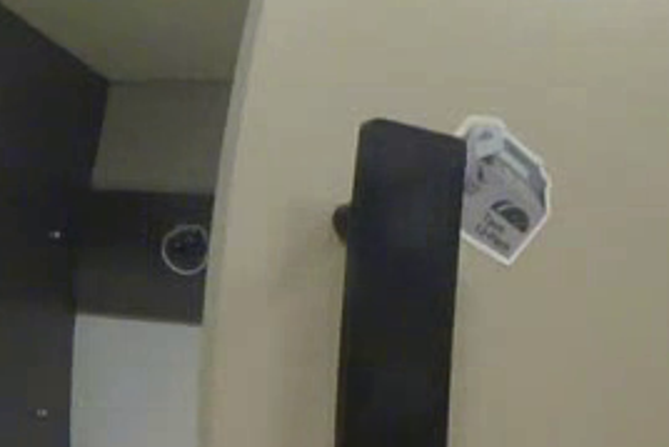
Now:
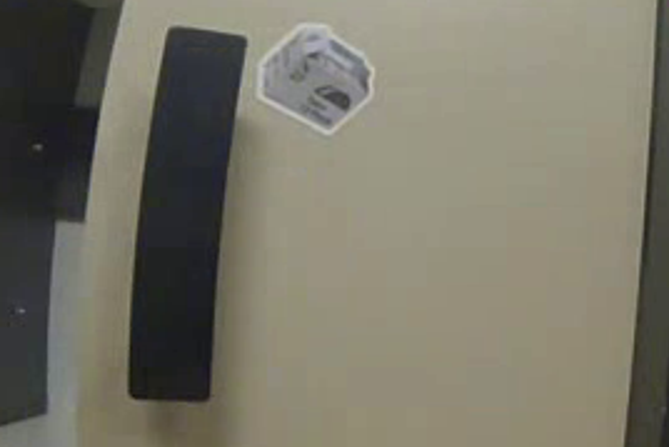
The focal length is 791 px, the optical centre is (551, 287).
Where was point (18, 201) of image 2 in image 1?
[34, 293]
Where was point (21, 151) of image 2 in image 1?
[37, 238]
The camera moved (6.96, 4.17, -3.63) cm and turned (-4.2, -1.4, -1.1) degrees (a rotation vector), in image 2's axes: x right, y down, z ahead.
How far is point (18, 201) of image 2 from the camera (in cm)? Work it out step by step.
Match in image 1: (34, 293)
Lens distortion: too large to triangulate
Estimated depth ≈ 54.3 cm
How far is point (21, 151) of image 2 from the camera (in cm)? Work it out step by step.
Match in image 1: (37, 238)
Lens distortion: too large to triangulate
Estimated depth ≈ 53.3 cm
